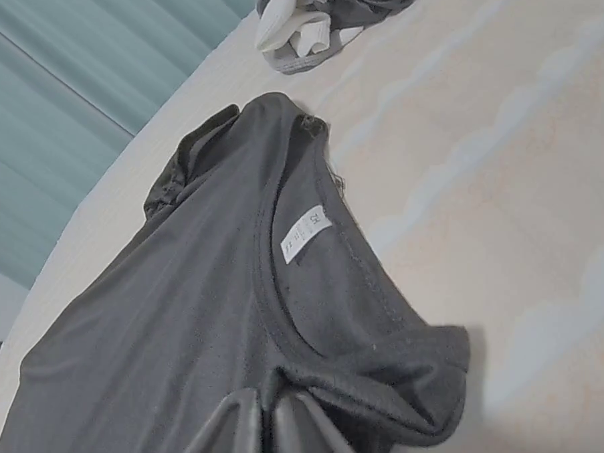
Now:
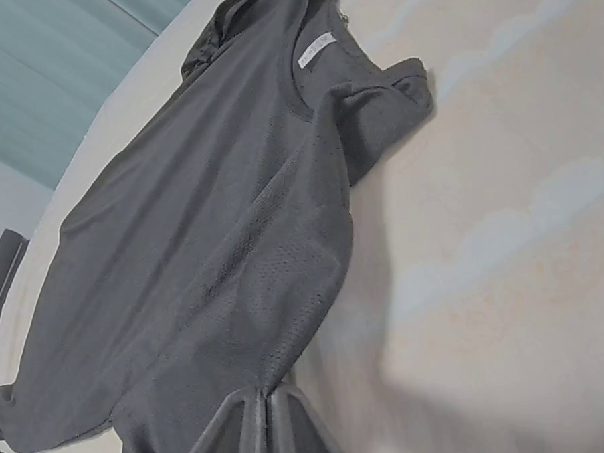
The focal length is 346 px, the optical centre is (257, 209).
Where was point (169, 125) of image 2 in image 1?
[129, 283]
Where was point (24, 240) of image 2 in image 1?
out of view
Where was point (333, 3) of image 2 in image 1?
[320, 151]
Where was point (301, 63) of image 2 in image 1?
[284, 250]
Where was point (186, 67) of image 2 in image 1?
[149, 206]
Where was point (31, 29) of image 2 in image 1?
[8, 126]
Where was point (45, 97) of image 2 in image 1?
[21, 195]
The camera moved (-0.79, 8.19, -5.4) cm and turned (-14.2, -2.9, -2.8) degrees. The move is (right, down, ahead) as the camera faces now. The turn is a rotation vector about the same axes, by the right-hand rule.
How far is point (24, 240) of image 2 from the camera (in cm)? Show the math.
Same point in image 1: out of view, so can't triangulate
Estimated depth ~ 219.4 cm
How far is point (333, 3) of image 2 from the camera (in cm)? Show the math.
Same point in image 1: (320, 151)
Lens distortion: too large to triangulate
Estimated depth ~ 25.4 cm
